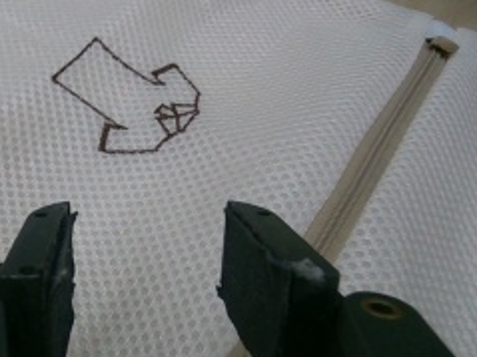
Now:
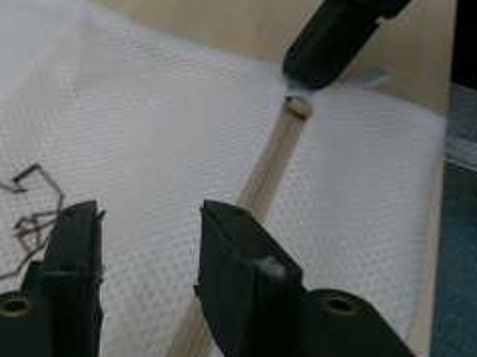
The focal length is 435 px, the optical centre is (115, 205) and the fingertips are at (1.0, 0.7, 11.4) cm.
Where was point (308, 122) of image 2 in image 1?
[452, 59]
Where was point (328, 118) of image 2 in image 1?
[472, 59]
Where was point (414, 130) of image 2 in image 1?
out of view
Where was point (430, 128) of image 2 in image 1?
out of view
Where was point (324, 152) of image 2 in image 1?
[466, 90]
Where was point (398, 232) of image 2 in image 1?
out of view
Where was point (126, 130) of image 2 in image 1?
[261, 48]
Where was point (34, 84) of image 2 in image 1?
out of view
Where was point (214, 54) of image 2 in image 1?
out of view
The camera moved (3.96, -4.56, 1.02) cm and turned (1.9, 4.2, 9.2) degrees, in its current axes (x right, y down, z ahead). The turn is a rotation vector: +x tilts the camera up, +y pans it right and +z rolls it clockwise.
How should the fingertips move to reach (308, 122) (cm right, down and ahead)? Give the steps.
In image 1: (452, 59)
Lens distortion: small
Corrected for the turn = (452, 59) rotated by (-1.9, -4.2, -9.2) degrees = (376, 35)
Shift in y = 35 - 122 = -87 px
Pixels from centre = 35 - 205 = -170 px
Depth = (focal length · move down - pixels from centre · move ahead) / shift = (435 · (-4.56) - (-170) · 1.02) / (-87) = (-1983.6 - (-173.4)) / (-87) = -1810.2 / (-87) = 20.8 cm
Right of the camera = (x - centre x) · depth / focal length = (308 - 115) · 20.8 / 435 = 9.2 cm
Down from the camera = (y - centre y) · depth / focal length = (122 - 205) · 20.8 / 435 = -4.0 cm
Offset = (right, down, depth) - fingertips = (9.2, -4.0, 20.8) - (1.0, 0.7, 11.4) = (8.2, -4.7, 9.4) cm
Between the fingers? no
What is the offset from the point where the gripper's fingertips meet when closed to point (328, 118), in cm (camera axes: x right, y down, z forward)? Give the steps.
In image 1: (472, 59)
Lens distortion: small
Corrected for the turn = (472, 59) rotated by (-1.9, -4.2, -9.2) degrees = (393, 33)
Shift in y = 33 - 118 = -85 px
Pixels from centre = 33 - 205 = -172 px
Depth = (focal length · move down - pixels from centre · move ahead) / shift = (435 · (-4.56) - (-172) · 1.02) / (-85) = (-1983.6 - (-175.44)) / (-85) = -1808.16 / (-85) = 21.3 cm
Right of the camera = (x - centre x) · depth / focal length = (328 - 115) · 21.3 / 435 = 10.4 cm
Down from the camera = (y - centre y) · depth / focal length = (118 - 205) · 21.3 / 435 = -4.3 cm
Offset = (right, down, depth) - fingertips = (10.4, -4.3, 21.3) - (1.0, 0.7, 11.4) = (9.4, -5.0, 9.9) cm
Between the fingers? no
